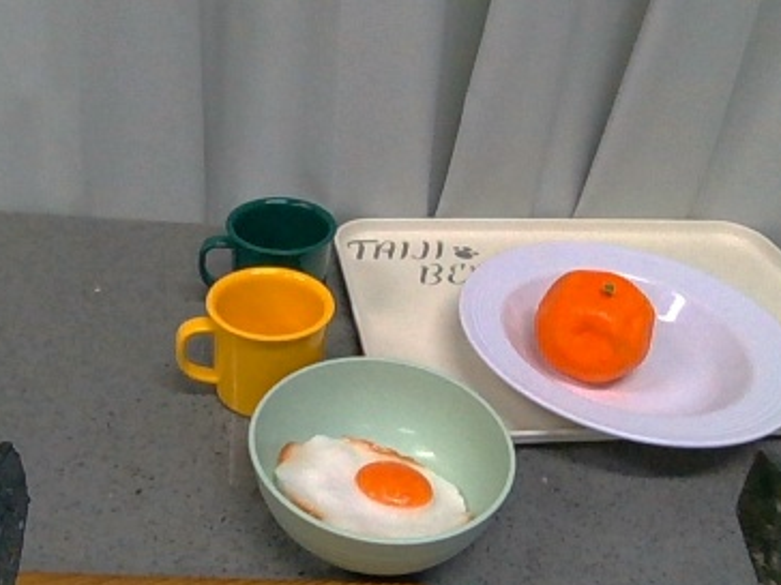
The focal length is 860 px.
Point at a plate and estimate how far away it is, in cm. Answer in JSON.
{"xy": [719, 380], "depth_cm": 57.9}
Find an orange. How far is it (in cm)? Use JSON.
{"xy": [595, 318], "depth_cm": 54.2}
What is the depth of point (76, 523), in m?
0.449
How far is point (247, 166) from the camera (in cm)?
70.9
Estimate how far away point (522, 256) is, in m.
0.655
